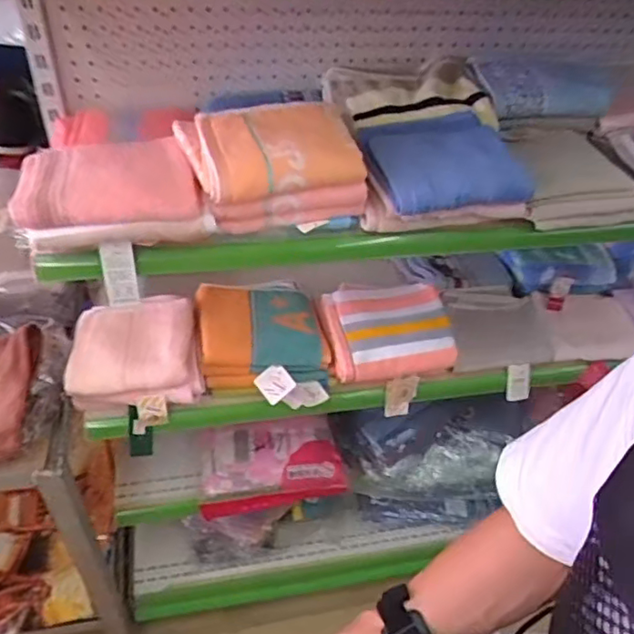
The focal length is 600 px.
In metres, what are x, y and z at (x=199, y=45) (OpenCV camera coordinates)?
(-0.170, -0.396, 0.870)

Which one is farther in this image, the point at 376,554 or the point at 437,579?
the point at 376,554

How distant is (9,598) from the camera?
1.117 m

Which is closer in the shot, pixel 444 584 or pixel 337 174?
pixel 444 584

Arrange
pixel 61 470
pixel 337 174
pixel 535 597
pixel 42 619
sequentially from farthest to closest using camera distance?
pixel 42 619
pixel 61 470
pixel 337 174
pixel 535 597

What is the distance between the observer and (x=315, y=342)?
94.8cm

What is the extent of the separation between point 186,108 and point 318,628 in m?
1.143

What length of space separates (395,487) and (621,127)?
0.723m

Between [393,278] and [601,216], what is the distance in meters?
0.417

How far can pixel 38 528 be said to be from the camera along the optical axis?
128.5 centimetres

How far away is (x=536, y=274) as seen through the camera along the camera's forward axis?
111.4cm

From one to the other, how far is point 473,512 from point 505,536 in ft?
3.108

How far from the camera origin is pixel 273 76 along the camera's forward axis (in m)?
0.933

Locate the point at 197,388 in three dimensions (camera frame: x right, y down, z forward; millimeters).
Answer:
(-181, 108, 905)

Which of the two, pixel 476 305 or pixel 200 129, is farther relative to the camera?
pixel 476 305

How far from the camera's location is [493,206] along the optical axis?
0.747 m

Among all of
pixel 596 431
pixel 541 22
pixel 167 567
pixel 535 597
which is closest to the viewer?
pixel 596 431

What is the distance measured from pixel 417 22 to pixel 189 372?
2.109 ft

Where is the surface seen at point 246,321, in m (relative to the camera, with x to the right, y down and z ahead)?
(-0.111, 0.006, 0.938)

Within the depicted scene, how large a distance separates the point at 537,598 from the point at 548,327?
71.2 centimetres

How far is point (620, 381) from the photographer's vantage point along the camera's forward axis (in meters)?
0.351

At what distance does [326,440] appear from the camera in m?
1.188

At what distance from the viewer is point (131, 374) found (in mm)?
875
